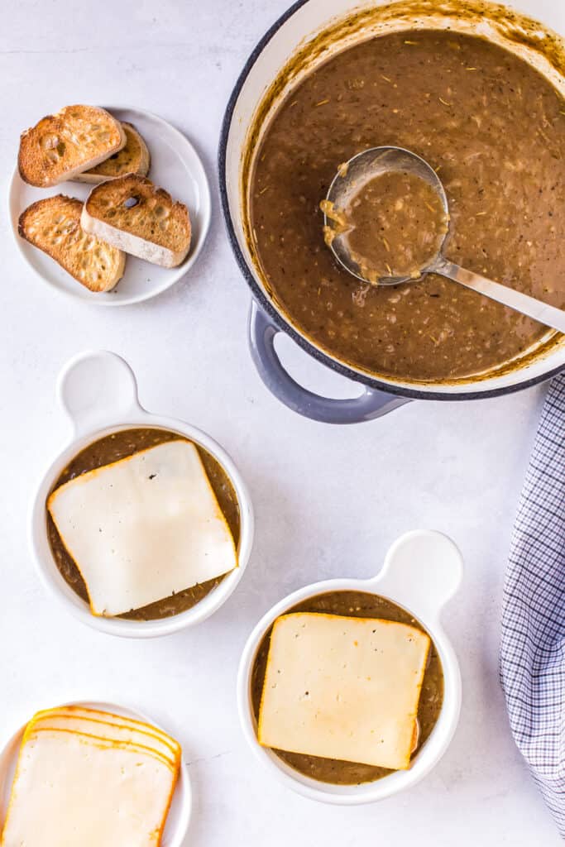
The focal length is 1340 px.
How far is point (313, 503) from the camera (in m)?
0.857
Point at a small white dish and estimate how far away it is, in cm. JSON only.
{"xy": [96, 419], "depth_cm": 82.1}
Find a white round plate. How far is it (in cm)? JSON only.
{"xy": [165, 175], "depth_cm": 85.4}
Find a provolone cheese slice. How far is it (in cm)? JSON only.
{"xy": [144, 527], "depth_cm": 83.2}
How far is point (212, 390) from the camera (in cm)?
85.4
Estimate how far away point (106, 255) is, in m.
0.833
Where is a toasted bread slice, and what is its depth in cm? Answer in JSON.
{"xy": [139, 219], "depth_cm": 81.9}
